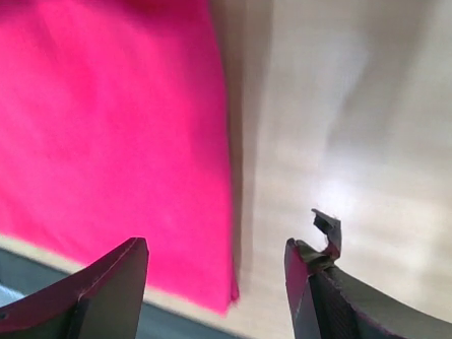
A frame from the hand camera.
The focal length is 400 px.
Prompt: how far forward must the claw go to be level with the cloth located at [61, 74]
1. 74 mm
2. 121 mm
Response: 1

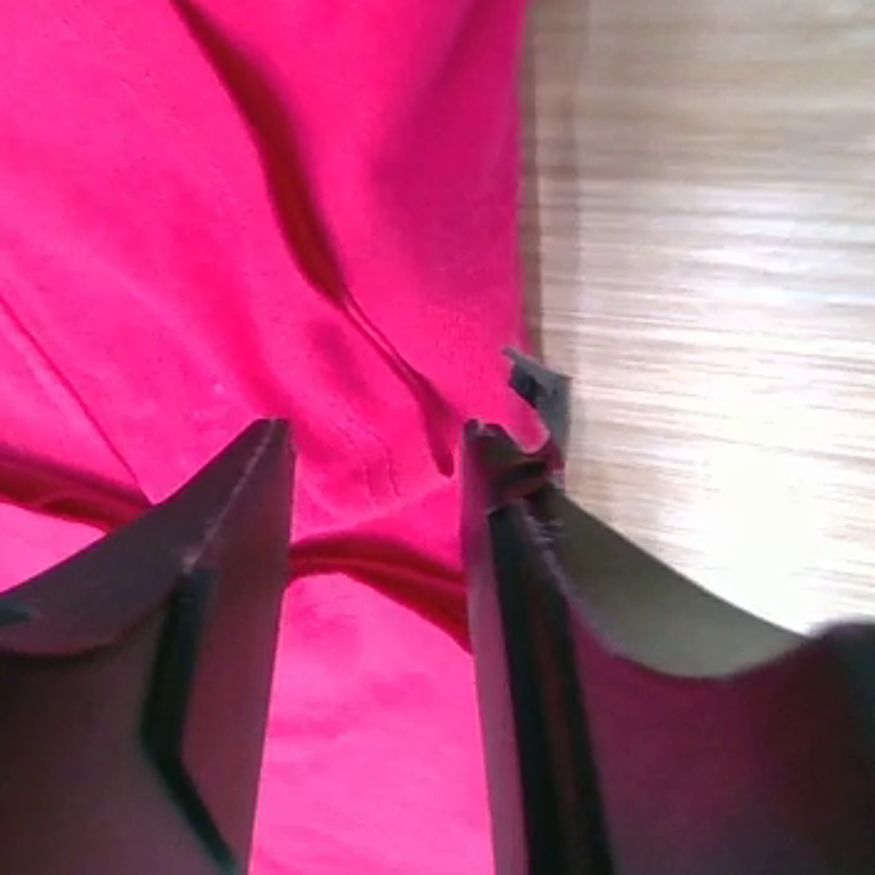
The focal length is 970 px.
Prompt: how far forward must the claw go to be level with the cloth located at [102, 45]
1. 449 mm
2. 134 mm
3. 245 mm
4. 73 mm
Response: 4

